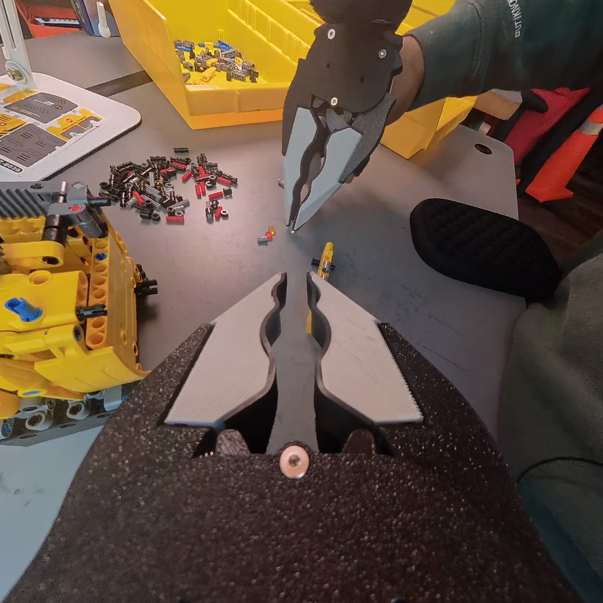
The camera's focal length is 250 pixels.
(1) Would you say the instruction sheet @ 49,124 is behind the beam @ 327,258, depth-wise, from the camera's view?
A) Yes
B) No
Solution: A
(2) Would you say the yellow model @ 58,326 is behind the yellow parts bin @ 215,98, depth-wise, from the camera's view?
A) Yes
B) No
Solution: B
(3) Would you say pixel 501,63 is behind pixel 293,374, depth-wise, from the camera's view?
A) No
B) Yes
Solution: B
(4) Would you say pixel 594,490 is behind pixel 217,59, depth-wise, from the camera's view?
A) Yes
B) No
Solution: B
